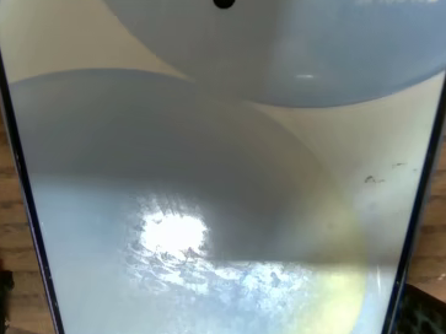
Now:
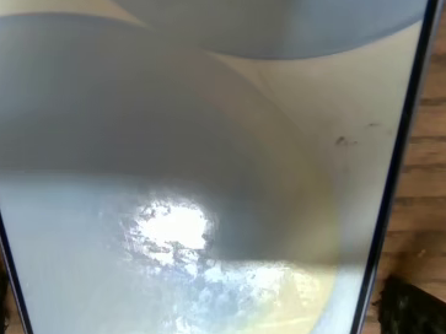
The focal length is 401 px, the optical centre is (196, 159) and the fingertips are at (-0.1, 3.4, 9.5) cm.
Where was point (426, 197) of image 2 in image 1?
out of view
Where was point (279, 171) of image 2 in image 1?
[308, 204]
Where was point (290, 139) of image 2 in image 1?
[319, 175]
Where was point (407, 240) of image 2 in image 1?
[428, 265]
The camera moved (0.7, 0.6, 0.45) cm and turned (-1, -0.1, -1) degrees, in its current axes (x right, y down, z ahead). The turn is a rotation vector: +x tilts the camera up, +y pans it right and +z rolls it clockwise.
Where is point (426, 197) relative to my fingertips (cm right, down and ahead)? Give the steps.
Match in image 1: out of view, so can't triangulate
Depth: about 8.3 cm
Right of the camera = (x - centre x) * depth / focal length = (426 - 196) * 8.3 / 401 = 4.8 cm
Down from the camera = (y - centre y) * depth / focal length = (197 - 159) * 8.3 / 401 = 0.8 cm
From the fingertips = (right, down, depth) - fingertips = (4.8, 0.8, 8.3) - (-0.1, 3.4, 9.5) = (4.9, -2.6, -1.2) cm
Between the fingers? no
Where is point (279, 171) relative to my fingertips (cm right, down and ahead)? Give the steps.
Match in image 1: (308, 204)
Lens distortion: small
With the camera's turn undone = (308, 204) rotated by (1, 0.1, 1) degrees = (308, 199)
Shift in x = 308 - 279 = 29 px
Pixels from centre = 308 - 196 = 112 px
Depth = (focal length * move right - pixels from centre * move ahead) / shift = (401 * 0.7 - 112 * 0.45) / 29 = (280.7 - 50.4) / 29 = 230.3 / 29 = 7.9 cm
Right of the camera = (x - centre x) * depth / focal length = (279 - 196) * 7.9 / 401 = 1.6 cm
Down from the camera = (y - centre y) * depth / focal length = (171 - 159) * 7.9 / 401 = 0.2 cm
From the fingertips = (right, down, depth) - fingertips = (1.6, 0.2, 7.9) - (-0.1, 3.4, 9.5) = (1.7, -3.2, -1.6) cm
Between the fingers? no
